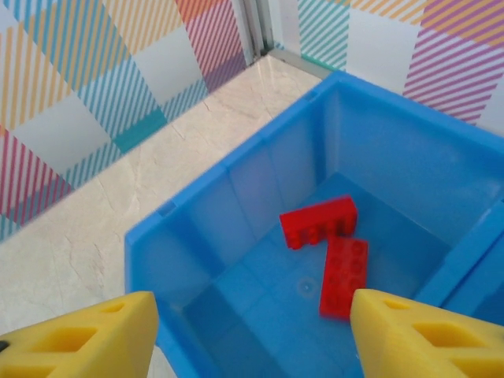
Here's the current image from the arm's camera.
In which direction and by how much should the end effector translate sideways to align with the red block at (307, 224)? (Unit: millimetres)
47 to the right
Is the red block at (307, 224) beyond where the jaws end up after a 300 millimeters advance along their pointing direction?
No.
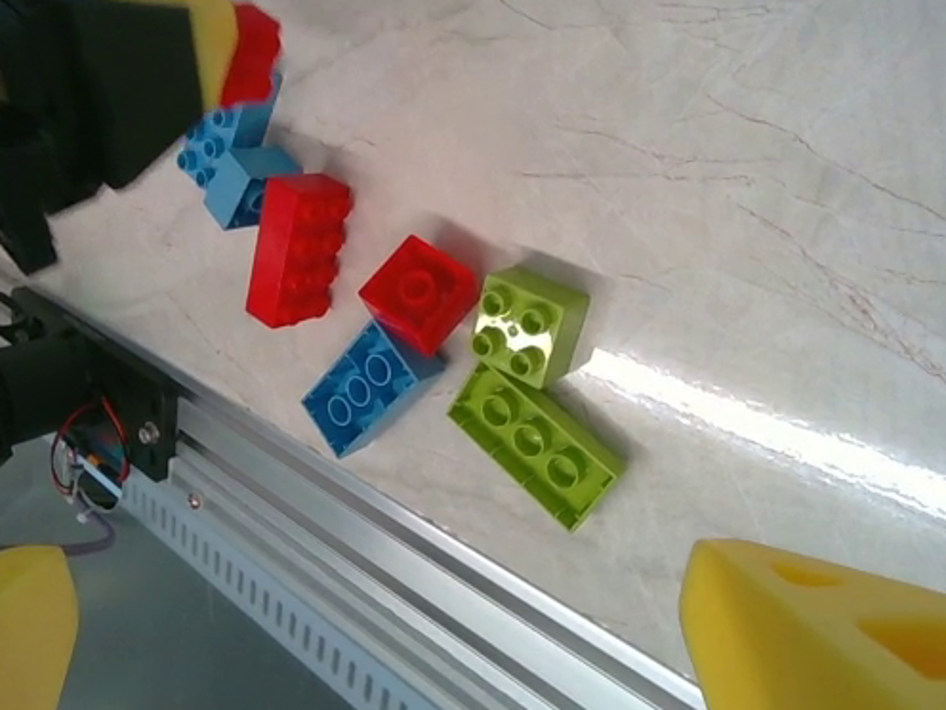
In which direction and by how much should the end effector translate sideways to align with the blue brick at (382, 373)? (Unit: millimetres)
5 to the right
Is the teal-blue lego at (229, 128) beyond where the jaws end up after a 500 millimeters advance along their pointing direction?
No.
